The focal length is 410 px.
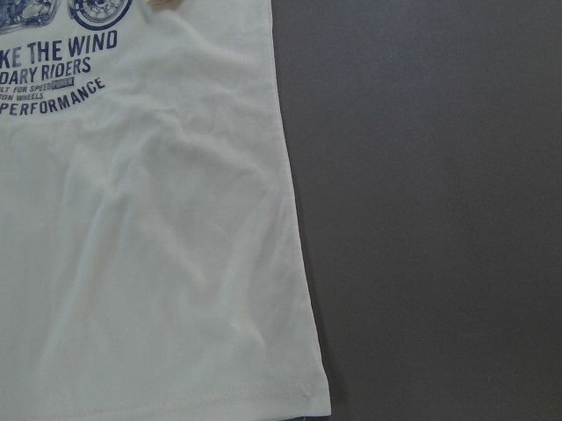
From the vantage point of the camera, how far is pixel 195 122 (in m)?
0.283

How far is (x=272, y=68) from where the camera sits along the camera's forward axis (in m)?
0.284

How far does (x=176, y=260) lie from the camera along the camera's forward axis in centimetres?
26.3

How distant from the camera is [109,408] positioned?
245 millimetres

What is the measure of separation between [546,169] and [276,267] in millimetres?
177

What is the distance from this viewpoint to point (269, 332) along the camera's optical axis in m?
0.248

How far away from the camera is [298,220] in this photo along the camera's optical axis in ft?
0.858

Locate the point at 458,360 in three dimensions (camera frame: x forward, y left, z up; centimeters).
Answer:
(23.4, -10.2, -8.8)

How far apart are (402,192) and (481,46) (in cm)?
11.3

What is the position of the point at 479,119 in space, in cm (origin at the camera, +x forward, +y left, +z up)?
(25.9, -12.6, 5.7)

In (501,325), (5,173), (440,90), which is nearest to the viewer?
(501,325)

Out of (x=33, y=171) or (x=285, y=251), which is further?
(x=33, y=171)

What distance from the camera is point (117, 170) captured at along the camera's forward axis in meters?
0.280

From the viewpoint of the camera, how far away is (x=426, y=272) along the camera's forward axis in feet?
0.807

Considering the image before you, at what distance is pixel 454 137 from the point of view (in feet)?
0.850

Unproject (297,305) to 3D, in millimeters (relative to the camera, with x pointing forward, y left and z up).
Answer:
(250, -9, -59)

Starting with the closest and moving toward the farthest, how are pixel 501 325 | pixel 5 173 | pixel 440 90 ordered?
pixel 501 325 < pixel 440 90 < pixel 5 173

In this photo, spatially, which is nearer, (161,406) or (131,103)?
(161,406)

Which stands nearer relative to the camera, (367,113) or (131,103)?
(367,113)

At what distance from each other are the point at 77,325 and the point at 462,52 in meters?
0.309

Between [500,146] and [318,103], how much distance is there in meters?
0.118

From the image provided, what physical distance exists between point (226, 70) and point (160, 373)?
0.206 metres

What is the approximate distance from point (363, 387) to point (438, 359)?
0.152 feet
